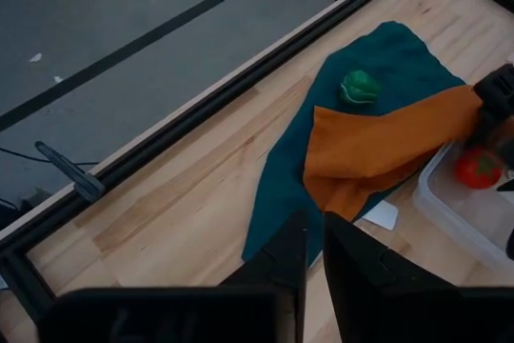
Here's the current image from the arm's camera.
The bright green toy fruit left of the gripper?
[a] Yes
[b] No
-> [b]
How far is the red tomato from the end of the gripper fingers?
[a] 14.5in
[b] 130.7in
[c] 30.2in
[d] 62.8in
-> [a]
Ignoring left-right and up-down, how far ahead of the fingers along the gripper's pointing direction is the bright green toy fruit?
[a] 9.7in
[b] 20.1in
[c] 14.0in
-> [c]
